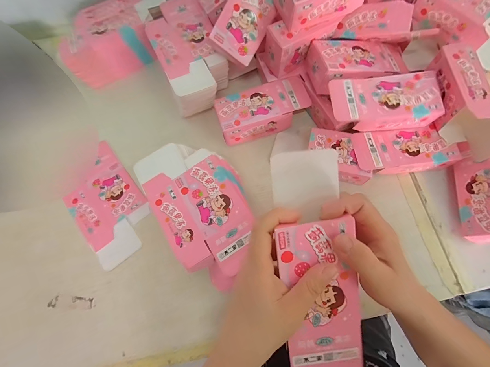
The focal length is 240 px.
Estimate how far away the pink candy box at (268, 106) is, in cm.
42.8
